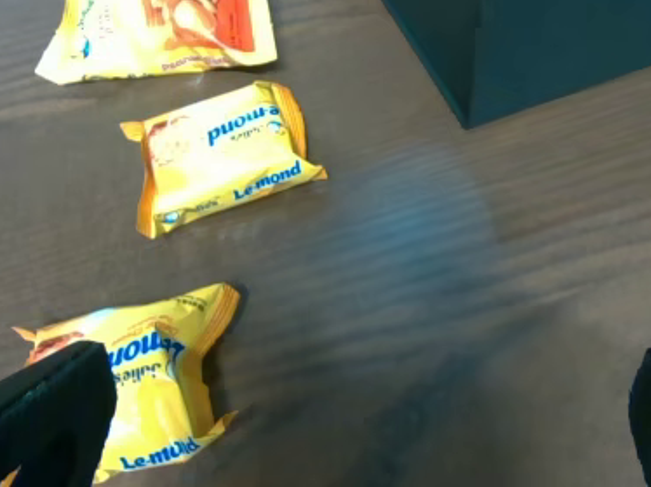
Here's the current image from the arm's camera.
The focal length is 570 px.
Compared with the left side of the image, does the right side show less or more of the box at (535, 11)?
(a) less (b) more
(b)
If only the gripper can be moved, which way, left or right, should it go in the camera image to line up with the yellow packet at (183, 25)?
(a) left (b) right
(a)
